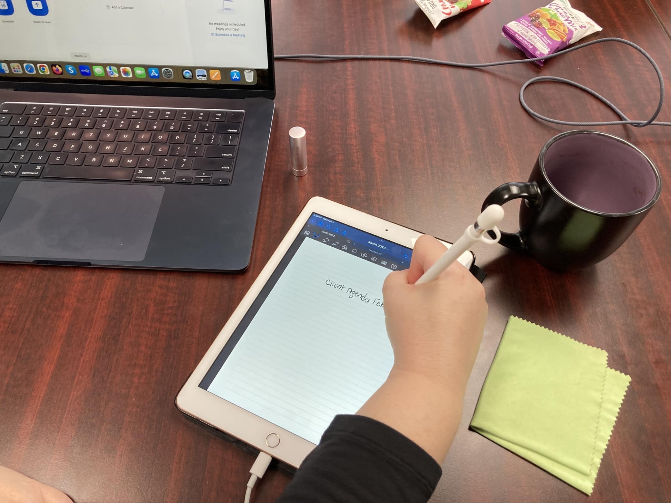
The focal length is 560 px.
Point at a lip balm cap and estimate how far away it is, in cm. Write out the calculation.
Location: (298, 151)
Opposite edges: (296, 126), (300, 176)
Size in pixels = √((300 − 296)² + (176 − 126)²) = 50 px
Real size ≈ 5.1 cm
Distance = focal length × real size ÷ size in pixels = 560 × 5.1 ÷ 50 = 57.1 cm
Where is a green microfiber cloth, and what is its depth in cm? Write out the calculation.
Location: (551, 401)
Opposite edges: (505, 328), (595, 478)
Size in pixels = √((595 − 505)² + (478 − 328)²) = 175 px
Real size ≈ 14.4 cm
Distance = focal length × real size ÷ size in pixels = 560 × 14.4 ÷ 175 = 46.1 cm
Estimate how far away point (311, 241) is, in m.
0.53
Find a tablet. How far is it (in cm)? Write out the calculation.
Location: (305, 334)
Opposite edges: (236, 437), (381, 219)
Size in pixels = √((381 − 236)² + (437 − 219)²) = 262 px
Real size ≈ 22.0 cm
Distance = focal length × real size ÷ size in pixels = 560 × 22.0 ÷ 262 = 47.0 cm
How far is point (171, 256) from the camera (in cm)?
52.9
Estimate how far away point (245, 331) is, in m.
0.48
